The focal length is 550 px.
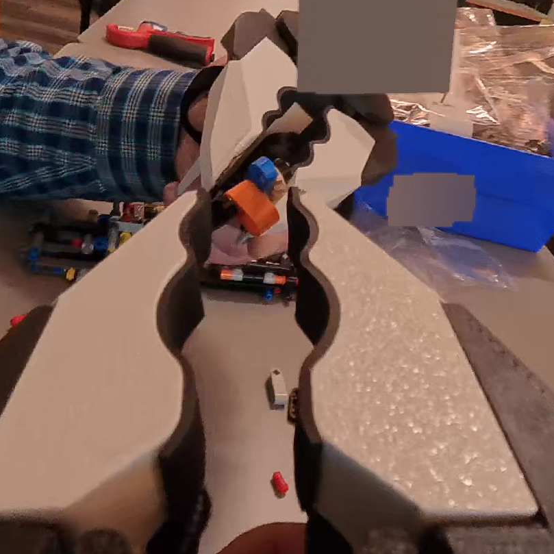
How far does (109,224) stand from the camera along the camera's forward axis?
1.206 ft

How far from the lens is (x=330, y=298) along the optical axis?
0.097 metres

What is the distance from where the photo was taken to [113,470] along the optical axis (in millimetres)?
67

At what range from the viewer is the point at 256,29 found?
22.6 cm

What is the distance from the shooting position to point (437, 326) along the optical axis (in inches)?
3.61

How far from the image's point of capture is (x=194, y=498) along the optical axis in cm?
25.7
